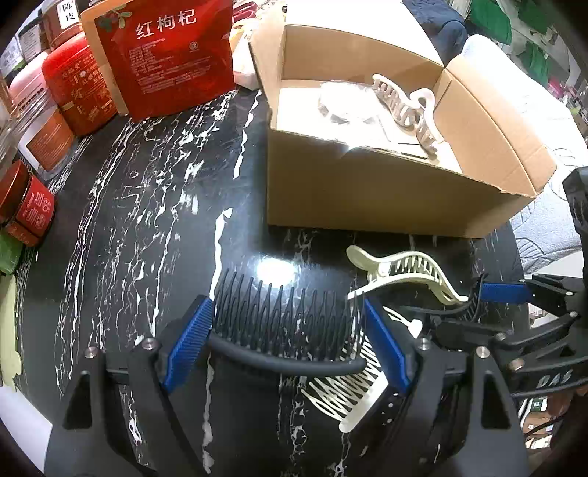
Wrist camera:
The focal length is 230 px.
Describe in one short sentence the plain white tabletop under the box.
The tabletop is not plain white; it is black with white marble-like veins.
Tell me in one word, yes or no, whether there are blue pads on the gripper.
Yes
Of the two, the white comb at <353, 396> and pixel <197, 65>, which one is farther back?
pixel <197, 65>
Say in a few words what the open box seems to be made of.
Brown cardboard
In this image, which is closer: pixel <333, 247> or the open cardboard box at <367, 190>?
open cardboard box at <367, 190>
